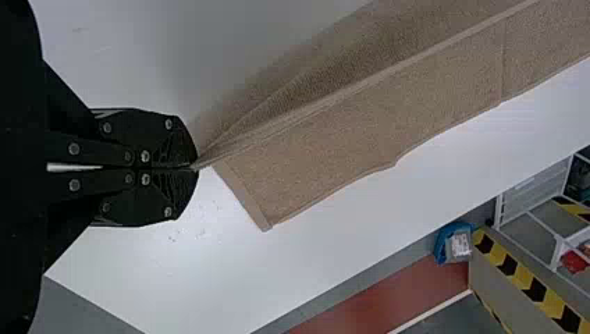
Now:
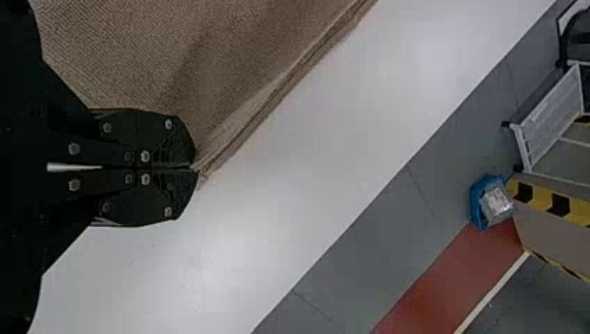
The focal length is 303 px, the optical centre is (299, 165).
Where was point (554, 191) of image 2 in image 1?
[509, 252]
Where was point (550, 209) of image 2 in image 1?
[500, 266]
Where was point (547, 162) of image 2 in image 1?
[512, 227]
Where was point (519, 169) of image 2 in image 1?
[490, 223]
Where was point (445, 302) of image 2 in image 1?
[387, 310]
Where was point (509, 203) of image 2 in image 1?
[469, 250]
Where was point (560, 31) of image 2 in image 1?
hidden
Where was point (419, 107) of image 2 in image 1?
[409, 227]
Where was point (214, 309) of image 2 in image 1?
[247, 311]
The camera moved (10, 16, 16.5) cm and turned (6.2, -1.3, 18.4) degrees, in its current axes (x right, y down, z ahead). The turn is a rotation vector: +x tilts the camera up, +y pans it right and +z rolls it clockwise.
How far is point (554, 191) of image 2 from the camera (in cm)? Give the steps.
Same point in image 1: (509, 252)
Lens distortion: small
Without the rotation = (509, 252) rotated by (-6.2, 1.3, -18.4) degrees = (548, 214)
Shift in y = 214 - 191 = 23 px
Pixels from centre = 214 - 165 = 49 px
Depth = (focal length · move down - pixels from centre · move ahead) / shift = (303 · 16 - 49 · 16.5) / 23 = (4848 - 808.5) / 23 = 4039.5 / 23 = 175.6 cm
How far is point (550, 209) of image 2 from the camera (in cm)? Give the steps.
Same point in image 1: (500, 266)
Lens distortion: small
Without the rotation = (500, 266) rotated by (-6.2, 1.3, -18.4) degrees = (545, 231)
Shift in y = 231 - 209 = 22 px
Pixels from centre = 231 - 165 = 66 px
Depth = (focal length · move down - pixels from centre · move ahead) / shift = (303 · 16 - 66 · 16.5) / 22 = (4848 - 1089) / 22 = 3759 / 22 = 170.9 cm
